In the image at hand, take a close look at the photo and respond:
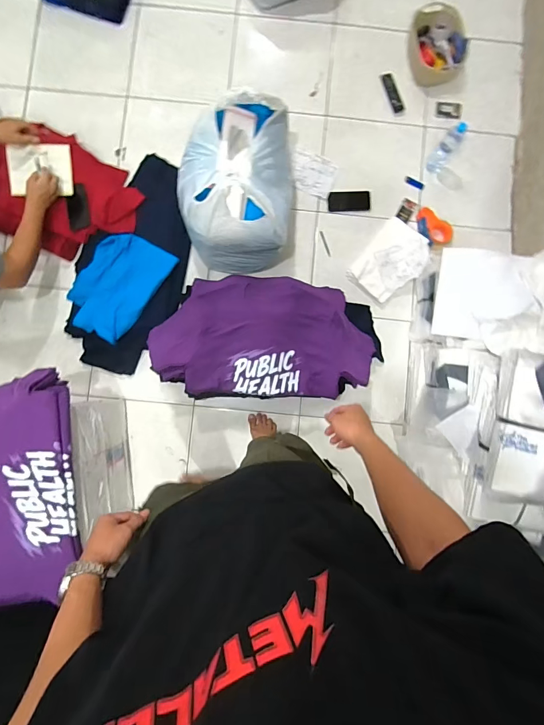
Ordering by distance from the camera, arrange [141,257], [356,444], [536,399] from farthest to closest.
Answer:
[141,257] > [536,399] > [356,444]

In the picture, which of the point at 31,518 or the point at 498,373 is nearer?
the point at 31,518

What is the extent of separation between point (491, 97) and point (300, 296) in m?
1.10

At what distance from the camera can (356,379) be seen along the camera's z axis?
124.7 cm

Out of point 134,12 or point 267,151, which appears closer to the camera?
point 267,151

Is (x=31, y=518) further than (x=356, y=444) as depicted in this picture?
Yes

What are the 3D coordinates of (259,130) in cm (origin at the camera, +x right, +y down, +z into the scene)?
(-3.8, -69.2, 111.8)

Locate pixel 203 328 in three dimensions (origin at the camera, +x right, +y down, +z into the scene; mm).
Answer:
(-214, -106, 1178)

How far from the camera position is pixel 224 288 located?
1.16 m

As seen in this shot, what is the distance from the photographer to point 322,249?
4.648 ft

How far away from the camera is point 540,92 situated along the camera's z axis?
4.383 feet

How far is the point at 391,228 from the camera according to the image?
4.573ft

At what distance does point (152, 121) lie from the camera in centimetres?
142.0

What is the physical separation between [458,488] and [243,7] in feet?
6.13

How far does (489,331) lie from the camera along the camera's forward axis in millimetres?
1151

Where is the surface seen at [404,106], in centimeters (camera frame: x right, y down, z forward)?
(50.3, -97.4, 143.1)

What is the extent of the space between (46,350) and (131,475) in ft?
1.83

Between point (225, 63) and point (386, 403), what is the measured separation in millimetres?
1419

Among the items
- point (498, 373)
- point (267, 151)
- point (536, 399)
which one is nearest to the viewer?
point (536, 399)

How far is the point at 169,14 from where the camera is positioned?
141.9 cm

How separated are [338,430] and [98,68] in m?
1.63

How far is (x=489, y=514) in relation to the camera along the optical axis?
110.0 cm

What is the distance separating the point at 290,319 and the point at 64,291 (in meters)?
0.85
